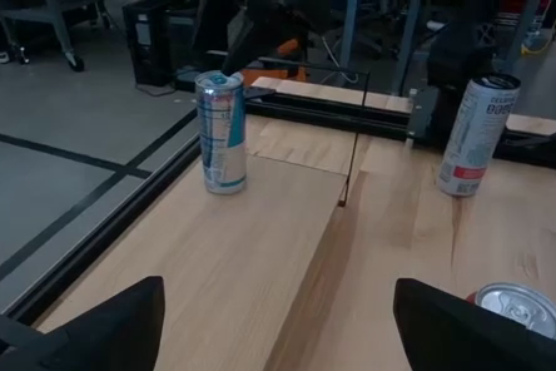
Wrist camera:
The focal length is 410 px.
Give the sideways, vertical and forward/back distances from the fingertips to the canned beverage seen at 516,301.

That's 16.8 cm right, 8.3 cm down and 14.4 cm forward.

